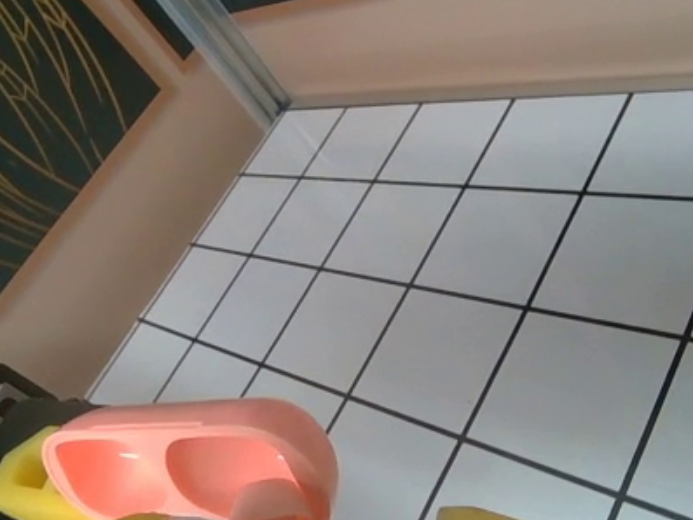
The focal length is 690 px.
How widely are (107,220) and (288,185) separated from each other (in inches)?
8.16

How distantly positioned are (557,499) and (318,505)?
0.326 m

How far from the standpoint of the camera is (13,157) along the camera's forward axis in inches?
26.34

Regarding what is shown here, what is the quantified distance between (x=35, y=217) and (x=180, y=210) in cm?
17.1

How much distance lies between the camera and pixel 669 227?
17.98 inches

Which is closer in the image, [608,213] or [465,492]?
[465,492]

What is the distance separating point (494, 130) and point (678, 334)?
0.837 ft

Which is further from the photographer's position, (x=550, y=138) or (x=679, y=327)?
(x=550, y=138)

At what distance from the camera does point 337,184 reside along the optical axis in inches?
26.55

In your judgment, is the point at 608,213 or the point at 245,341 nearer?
the point at 608,213

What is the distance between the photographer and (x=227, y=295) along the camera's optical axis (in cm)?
65.7

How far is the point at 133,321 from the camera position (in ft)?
2.413

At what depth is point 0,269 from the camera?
67.0 centimetres

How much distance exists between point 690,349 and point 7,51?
63.6cm

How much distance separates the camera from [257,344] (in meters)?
0.591

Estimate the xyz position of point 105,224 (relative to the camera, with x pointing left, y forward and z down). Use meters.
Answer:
(0.266, 0.742, -0.039)

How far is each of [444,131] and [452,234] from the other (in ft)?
0.424

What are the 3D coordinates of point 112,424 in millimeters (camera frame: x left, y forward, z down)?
(39, 112, 28)

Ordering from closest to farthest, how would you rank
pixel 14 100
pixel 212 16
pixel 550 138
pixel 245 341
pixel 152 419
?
1. pixel 152 419
2. pixel 550 138
3. pixel 245 341
4. pixel 14 100
5. pixel 212 16

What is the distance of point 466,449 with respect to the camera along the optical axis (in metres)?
0.431

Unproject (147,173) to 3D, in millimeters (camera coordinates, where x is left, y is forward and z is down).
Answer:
(227, 774, -98)

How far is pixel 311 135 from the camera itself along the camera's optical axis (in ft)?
2.475

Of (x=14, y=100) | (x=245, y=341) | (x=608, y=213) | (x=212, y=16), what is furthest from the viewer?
(x=212, y=16)
